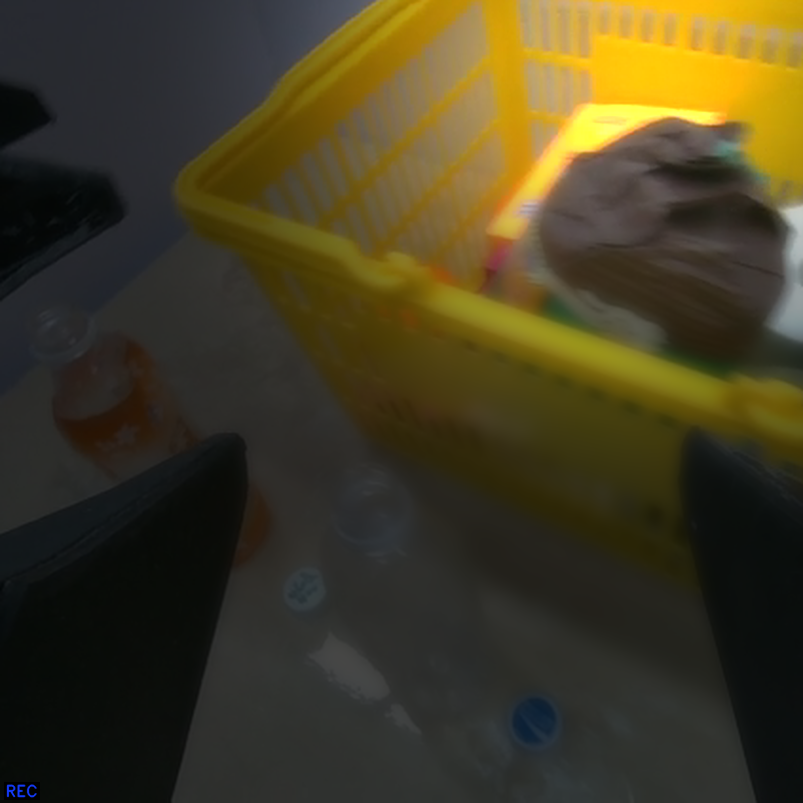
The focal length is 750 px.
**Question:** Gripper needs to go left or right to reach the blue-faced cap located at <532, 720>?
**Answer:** right

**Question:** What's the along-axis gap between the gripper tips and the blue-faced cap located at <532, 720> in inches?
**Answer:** 1.0 inches

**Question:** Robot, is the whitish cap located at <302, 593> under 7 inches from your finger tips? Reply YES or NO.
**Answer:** NO

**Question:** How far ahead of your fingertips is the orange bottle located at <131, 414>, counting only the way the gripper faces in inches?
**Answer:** 5.3 inches

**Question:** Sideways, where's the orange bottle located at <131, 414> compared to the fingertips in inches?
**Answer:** left by 6.6 inches

